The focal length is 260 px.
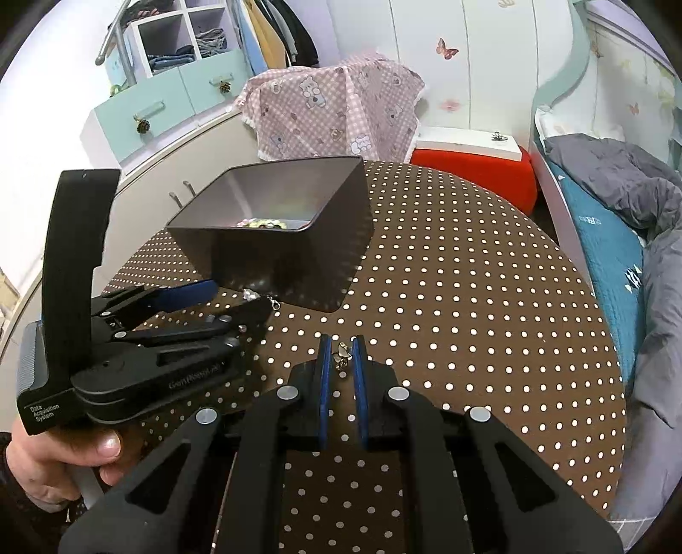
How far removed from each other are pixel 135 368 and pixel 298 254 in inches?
3.81

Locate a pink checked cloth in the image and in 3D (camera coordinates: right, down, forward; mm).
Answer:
[336, 111], at (-9, -581, 787)

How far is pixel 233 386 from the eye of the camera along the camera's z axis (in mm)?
147

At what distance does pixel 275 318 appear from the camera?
179 mm

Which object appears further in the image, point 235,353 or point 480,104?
point 480,104

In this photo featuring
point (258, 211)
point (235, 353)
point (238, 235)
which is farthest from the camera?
point (258, 211)

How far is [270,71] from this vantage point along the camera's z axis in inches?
34.46

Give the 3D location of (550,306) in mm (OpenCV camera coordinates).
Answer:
(145, 20, 138)

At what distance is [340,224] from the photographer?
157 mm

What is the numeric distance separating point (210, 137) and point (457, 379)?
101.9 centimetres

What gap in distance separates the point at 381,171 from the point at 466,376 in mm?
245

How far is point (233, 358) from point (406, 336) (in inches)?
3.81

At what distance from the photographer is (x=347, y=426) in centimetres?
12.1

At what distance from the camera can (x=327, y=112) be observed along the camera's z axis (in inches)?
31.77

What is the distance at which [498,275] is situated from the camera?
0.537 feet

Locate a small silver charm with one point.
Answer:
(342, 353)

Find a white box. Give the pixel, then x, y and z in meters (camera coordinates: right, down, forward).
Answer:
(469, 142), at (0.638, -0.663, 1.061)

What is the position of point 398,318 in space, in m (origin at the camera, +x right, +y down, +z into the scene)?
(0.036, 0.025, 0.160)

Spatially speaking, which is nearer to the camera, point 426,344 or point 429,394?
point 429,394

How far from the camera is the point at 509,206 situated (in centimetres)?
20.7
